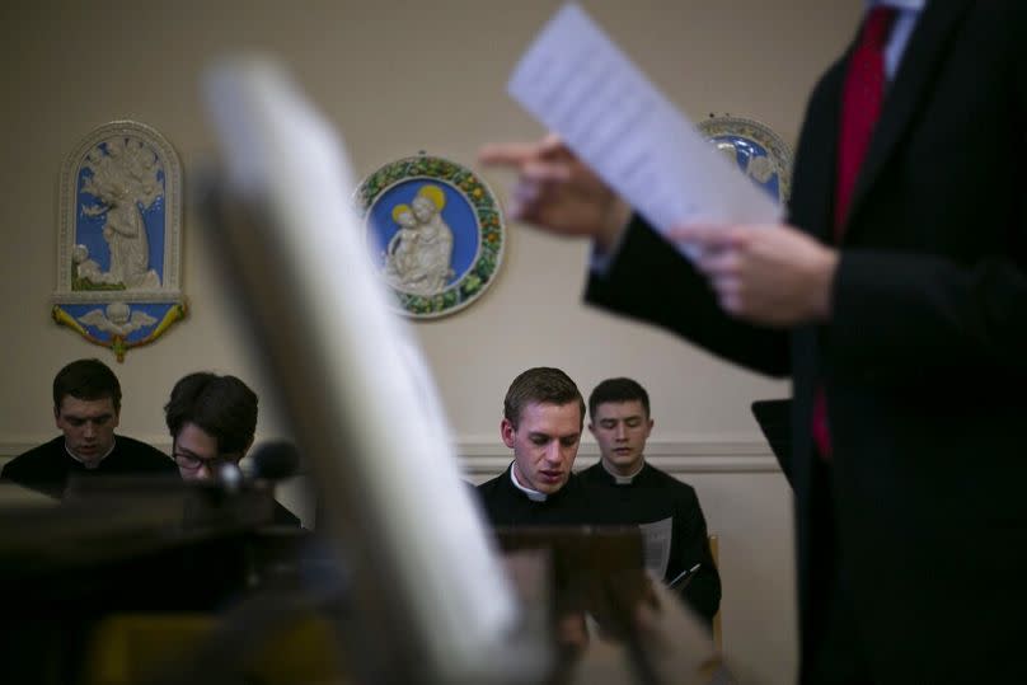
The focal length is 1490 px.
The distance from the angel relief sculpture at (x=120, y=238) to the seminarian choir member at (x=647, y=489) is 6.4 ft.
For the sheet music page at (x=657, y=545) versus pixel (x=164, y=329), closer to the camera is the sheet music page at (x=657, y=545).
The distance from the camera to the angel relief sculpture at (x=120, y=238) is 16.3 ft.
Pixel (x=998, y=8) appears at a camera distance of 7.0 ft.
The seminarian choir member at (x=647, y=489) lies at roughly 14.4 ft from the camera.
The distance between the camera and pixel (x=992, y=432) comes out to 6.9 ft.
Along the camera's viewing axis, pixel (x=408, y=24) is 16.2 ft out.
